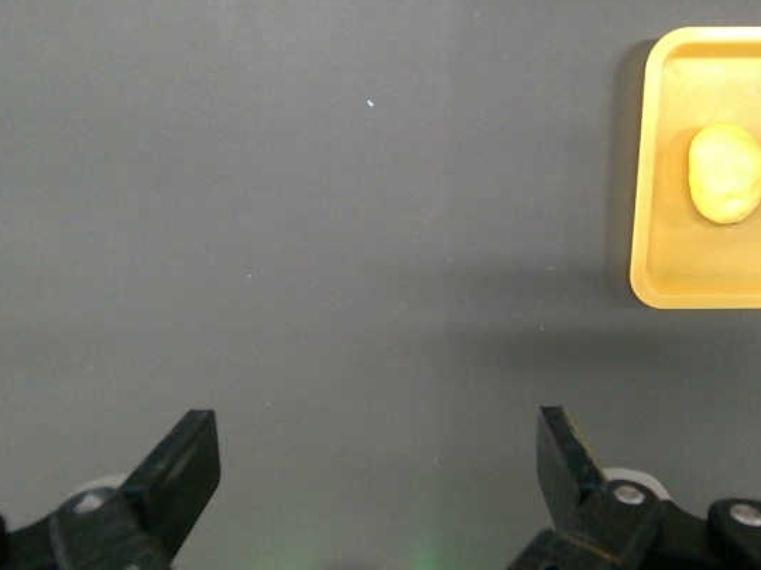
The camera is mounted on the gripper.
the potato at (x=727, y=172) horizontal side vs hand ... Right
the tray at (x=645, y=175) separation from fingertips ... 0.43 meters
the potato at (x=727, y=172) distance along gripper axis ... 0.33 meters
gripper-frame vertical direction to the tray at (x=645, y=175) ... Up
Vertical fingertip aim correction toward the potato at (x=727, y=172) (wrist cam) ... Up
